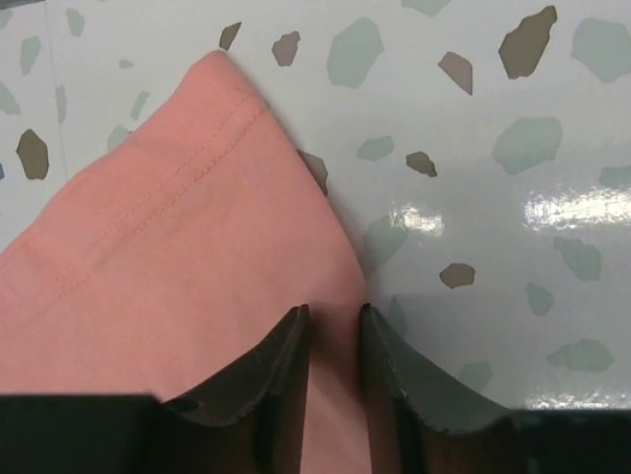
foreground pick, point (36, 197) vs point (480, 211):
point (480, 211)
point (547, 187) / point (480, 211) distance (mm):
20
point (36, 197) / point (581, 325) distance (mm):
196
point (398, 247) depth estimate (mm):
146
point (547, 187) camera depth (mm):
133
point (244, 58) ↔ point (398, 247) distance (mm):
79
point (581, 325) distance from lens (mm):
132
